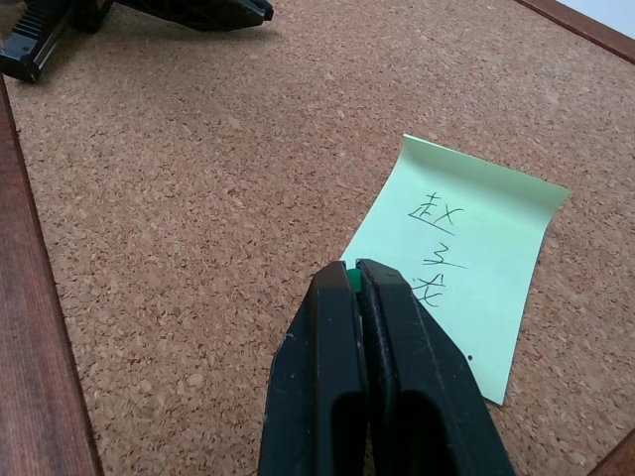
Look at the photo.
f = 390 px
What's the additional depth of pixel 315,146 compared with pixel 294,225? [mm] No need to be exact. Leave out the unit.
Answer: 21
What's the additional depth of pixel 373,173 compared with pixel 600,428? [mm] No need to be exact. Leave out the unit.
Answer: 44
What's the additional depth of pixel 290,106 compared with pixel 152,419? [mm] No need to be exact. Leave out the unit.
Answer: 67
